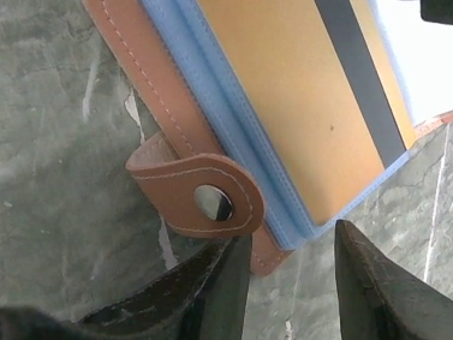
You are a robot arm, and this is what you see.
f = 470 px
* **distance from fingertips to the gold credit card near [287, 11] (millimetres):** 67
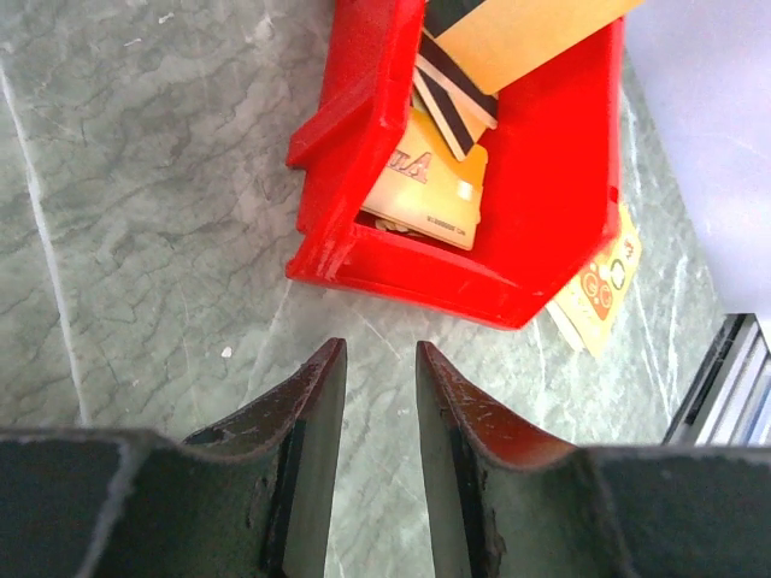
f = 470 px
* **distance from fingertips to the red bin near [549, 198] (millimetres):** 119
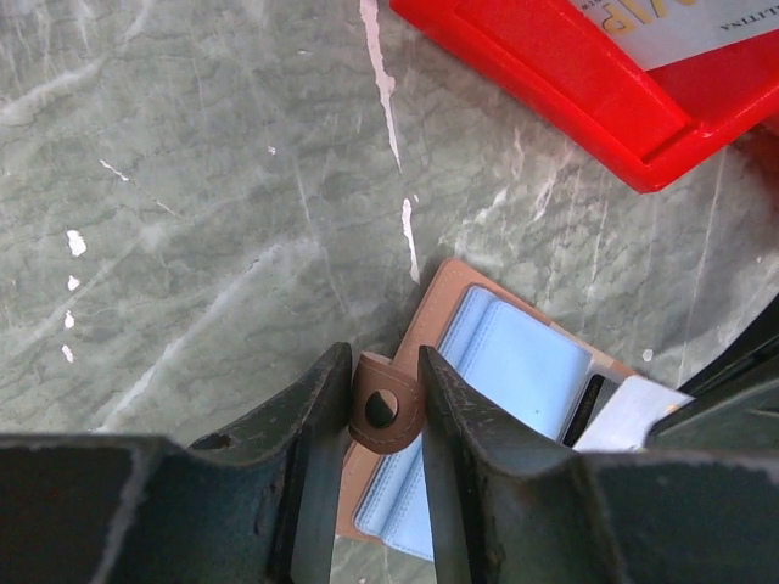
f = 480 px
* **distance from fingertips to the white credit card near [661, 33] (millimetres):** 122
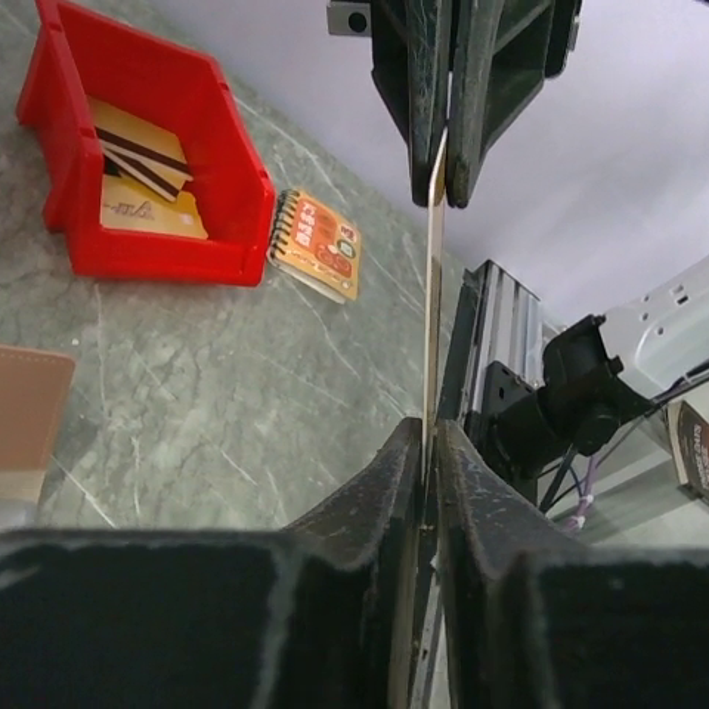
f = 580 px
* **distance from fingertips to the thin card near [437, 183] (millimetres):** 61
